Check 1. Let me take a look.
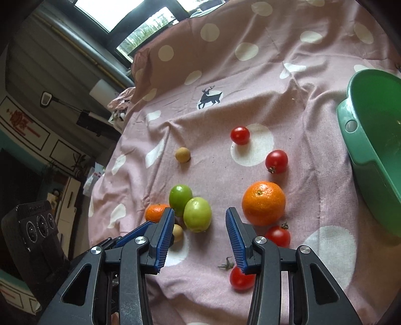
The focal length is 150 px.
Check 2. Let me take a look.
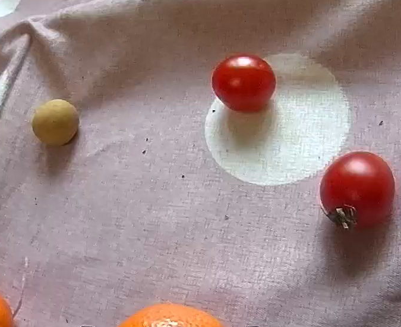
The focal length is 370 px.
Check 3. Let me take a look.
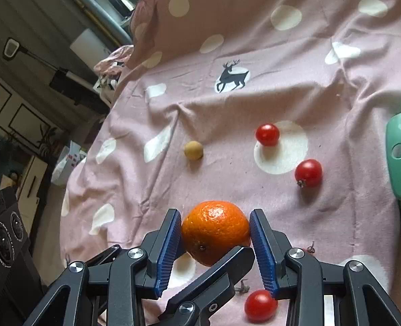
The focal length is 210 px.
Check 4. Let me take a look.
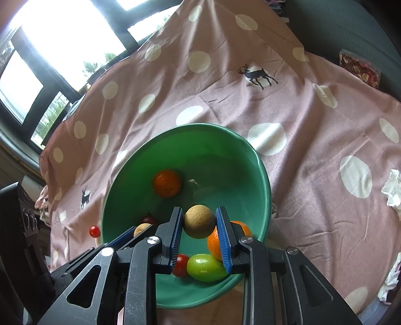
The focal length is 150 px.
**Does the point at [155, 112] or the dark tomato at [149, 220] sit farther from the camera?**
The point at [155, 112] is the more distant one.

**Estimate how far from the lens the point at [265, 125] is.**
Maybe 23.9 cm.

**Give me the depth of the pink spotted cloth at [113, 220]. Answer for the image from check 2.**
That's 16.8 cm.

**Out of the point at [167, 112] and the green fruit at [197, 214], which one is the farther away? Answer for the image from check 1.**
the point at [167, 112]

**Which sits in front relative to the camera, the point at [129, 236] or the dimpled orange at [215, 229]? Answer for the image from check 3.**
The dimpled orange at [215, 229] is nearer.

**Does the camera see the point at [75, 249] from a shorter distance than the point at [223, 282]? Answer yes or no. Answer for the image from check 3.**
No

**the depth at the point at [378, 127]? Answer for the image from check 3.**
14.6 cm.

